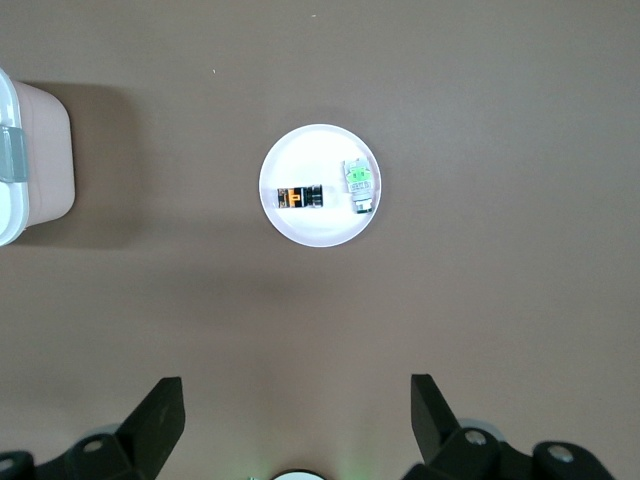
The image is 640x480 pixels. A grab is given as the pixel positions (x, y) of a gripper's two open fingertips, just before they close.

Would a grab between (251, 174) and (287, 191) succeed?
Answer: No

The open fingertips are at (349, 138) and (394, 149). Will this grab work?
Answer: No

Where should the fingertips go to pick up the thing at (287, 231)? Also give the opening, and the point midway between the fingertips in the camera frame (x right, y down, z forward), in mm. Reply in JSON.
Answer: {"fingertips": [[345, 219], [360, 238]], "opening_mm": 38, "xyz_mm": [48, -19, 606]}

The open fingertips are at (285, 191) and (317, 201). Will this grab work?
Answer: No

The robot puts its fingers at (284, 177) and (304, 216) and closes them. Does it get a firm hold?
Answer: Yes

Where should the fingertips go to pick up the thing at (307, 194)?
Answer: [[300, 179], [303, 212]]

